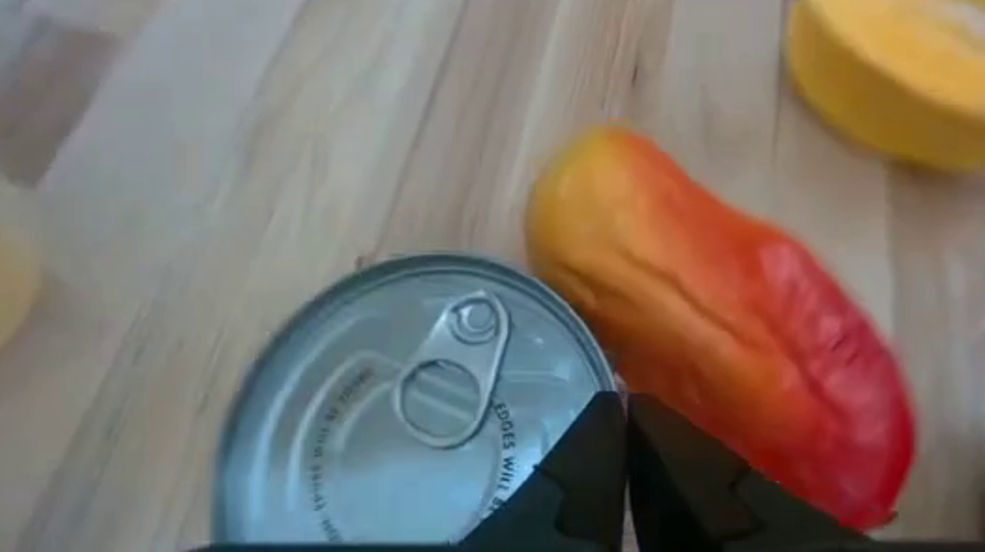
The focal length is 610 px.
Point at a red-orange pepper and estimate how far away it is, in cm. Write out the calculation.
Position in the image: (738, 348)
Opposite edges: (534, 192), (913, 450)
Size in pixels = √((913 − 534)² + (450 − 192)²) = 458 px
Physical size ≈ 11.1 cm
Depth = focal length × physical size ÷ size in pixels = 610 × 11.1 ÷ 458 = 14.8 cm
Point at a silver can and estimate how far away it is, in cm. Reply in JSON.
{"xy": [392, 412], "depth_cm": 13.6}
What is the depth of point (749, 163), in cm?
21.3
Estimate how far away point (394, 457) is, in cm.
13.4
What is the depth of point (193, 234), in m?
0.17
